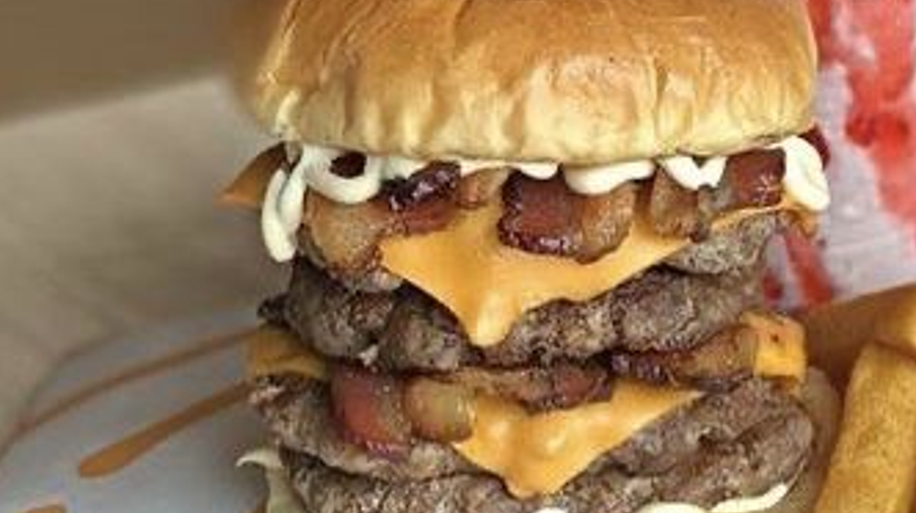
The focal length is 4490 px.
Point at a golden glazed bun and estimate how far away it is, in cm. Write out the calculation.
Position in the image: (525, 31)
Edges: (244, 26), (807, 37)
Size in pixels = √((807 - 244)² + (37 - 26)²) = 563 px
Actual size ≈ 10.4 cm
Depth = focal length × actual size / size in pixels = 4490 × 10.4 / 563 = 82.9 cm
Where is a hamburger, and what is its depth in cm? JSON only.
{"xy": [531, 266], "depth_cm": 82.9}
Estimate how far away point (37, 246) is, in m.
1.045
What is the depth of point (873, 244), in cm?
95.9
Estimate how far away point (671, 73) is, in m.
0.823
